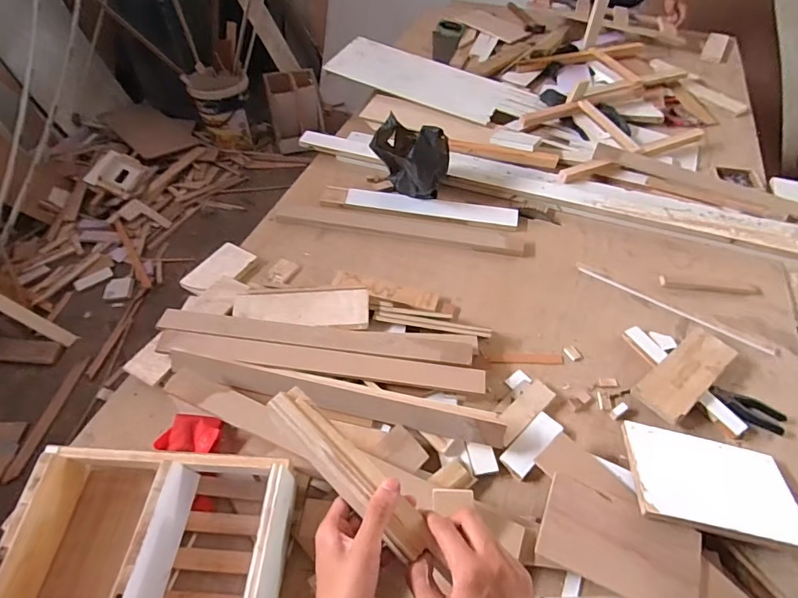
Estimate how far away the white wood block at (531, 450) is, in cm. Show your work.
Opposite edges: (553, 419), (509, 471)
Real span ≈ 11.6 cm
Span in pixels = √((553 − 509)² + (471 − 419)²) = 68 px
Focal length ≈ 460 px
Distance from the camera = focal length × real span / span in pixels = 460 × 11.6 / 68 = 78.5 cm
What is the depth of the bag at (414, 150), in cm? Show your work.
Opposite edges: (368, 144), (447, 169)
Real span ≈ 20.5 cm
Span in pixels = √((447 − 368)² + (169 − 144)²) = 83 px
Distance from the camera = focal length × real span / span in pixels = 460 × 20.5 / 83 = 113.6 cm
